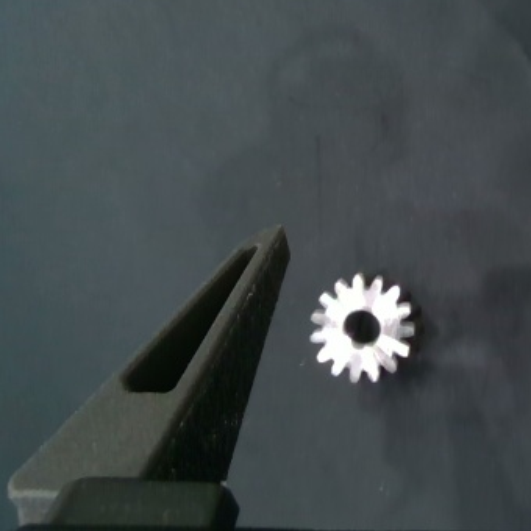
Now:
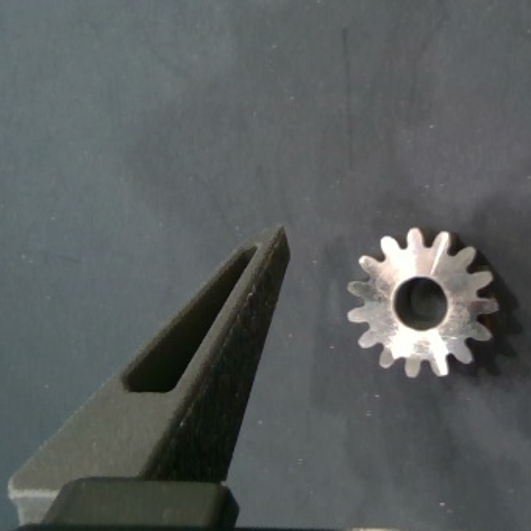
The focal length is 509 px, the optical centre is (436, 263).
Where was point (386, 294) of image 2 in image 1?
[337, 322]
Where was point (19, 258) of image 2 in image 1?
[71, 294]
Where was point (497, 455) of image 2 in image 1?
[422, 448]
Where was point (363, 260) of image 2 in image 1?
[322, 297]
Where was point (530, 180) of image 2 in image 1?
[446, 244]
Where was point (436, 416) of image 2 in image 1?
[377, 417]
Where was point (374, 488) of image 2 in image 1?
[328, 474]
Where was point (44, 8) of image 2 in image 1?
[107, 117]
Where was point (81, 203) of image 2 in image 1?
[121, 255]
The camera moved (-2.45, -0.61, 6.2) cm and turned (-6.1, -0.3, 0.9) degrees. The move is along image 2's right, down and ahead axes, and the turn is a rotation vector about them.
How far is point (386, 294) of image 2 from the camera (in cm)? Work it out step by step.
Match in image 1: (337, 322)
Lens distortion: small
Without the rotation = (337, 322) rotated by (6.1, 0.3, -0.9) degrees = (341, 269)
Disparity in x = 341 − 386 = -45 px
Pixels from centre = 341 − 436 = -95 px
Depth = (focal length × move right − pixels from centre × move ahead) / disparity = (509 × (-2.45) − (-95) × 6.2) / (-45) = (-1247.05 − (-589)) / (-45) = -658.05 / (-45) = 14.6 cm
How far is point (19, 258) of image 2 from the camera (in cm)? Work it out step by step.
Match in image 1: (71, 294)
Lens distortion: too large to triangulate
Depth ≈ 17.9 cm
